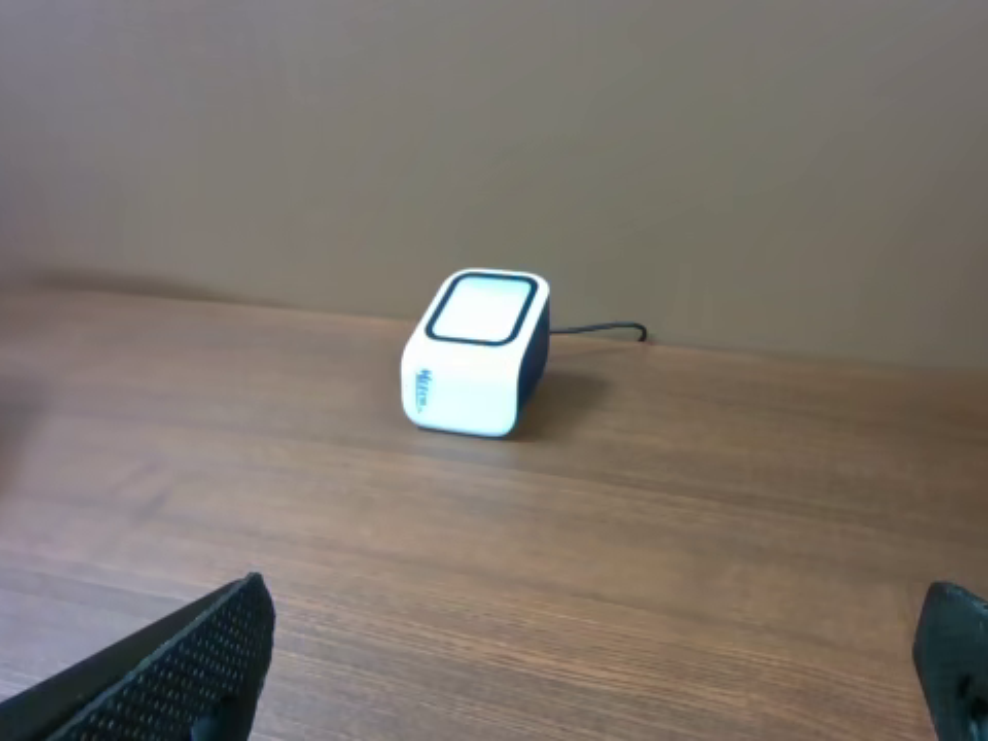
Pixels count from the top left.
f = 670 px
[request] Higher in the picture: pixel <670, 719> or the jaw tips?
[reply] The jaw tips are higher in the picture.
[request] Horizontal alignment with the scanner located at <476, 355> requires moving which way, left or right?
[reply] From what I can see, left.
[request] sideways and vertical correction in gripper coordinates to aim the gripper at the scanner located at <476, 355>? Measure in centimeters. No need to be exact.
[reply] The gripper should go 9 cm left and 12 cm down.
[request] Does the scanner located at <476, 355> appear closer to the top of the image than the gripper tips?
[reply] Yes.
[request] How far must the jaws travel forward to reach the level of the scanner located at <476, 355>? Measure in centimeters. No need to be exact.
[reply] The scanner located at <476, 355>: 36 cm.
